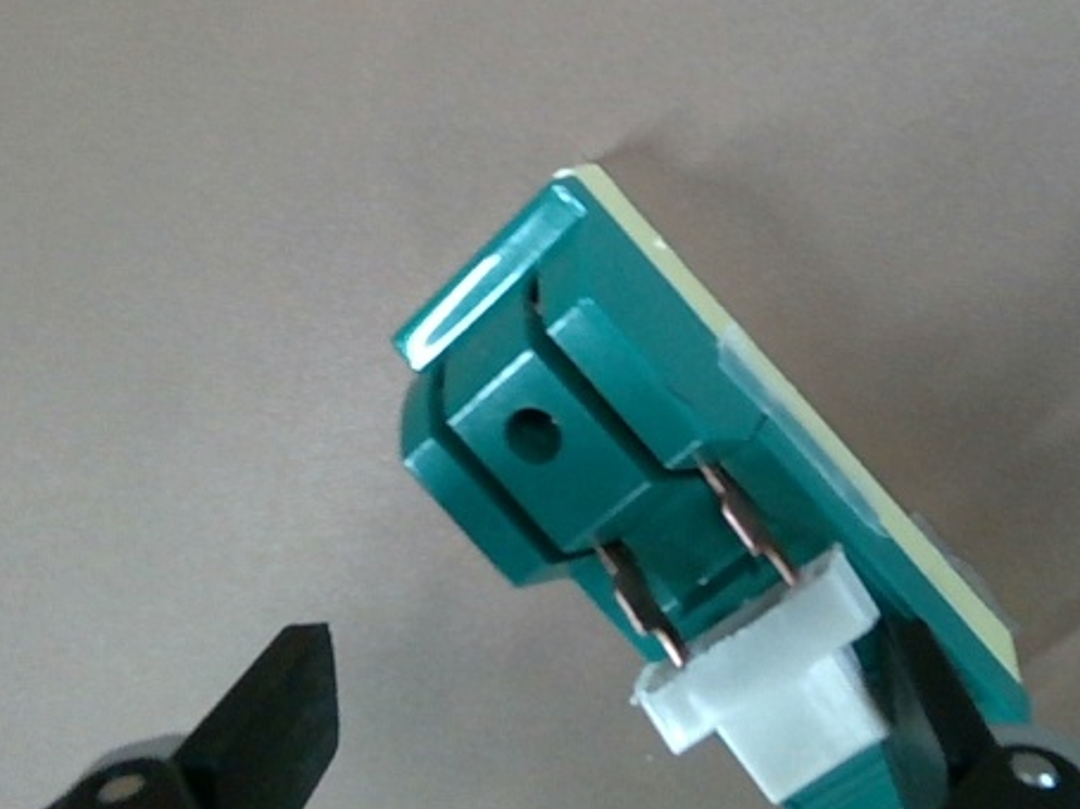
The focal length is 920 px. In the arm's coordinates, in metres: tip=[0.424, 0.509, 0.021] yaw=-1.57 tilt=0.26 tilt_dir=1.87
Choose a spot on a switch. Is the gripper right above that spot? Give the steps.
Switch: pixel (686, 538)
Going straight down, the gripper lands at: (641, 573)
Gap right in the picture ≈ 0.016 m
Gap up in the picture ≈ 0.024 m
Picture right, in the arm's axes = (cos(yaw), sin(yaw)) = (cos(-1.57), sin(-1.57)) = (0.001, -1.000)
Picture up, in the arm's axes = (-sin(yaw), cos(yaw)) = (1.000, 0.001)
Move = gap right * picture right + gap up * picture up = 0.016 * (0.001, -1.000) + 0.024 * (1.000, 0.001) = (0.024, -0.016) m
Target = tip + move = (0.424, 0.509) + (0.024, -0.016) = (0.448, 0.493) m
Distance to move = sqrt(0.024^2 + (-0.016)^2) = 0.029 m
Lined up (within 0.02 m)? 0.029 >= 0.02, so no
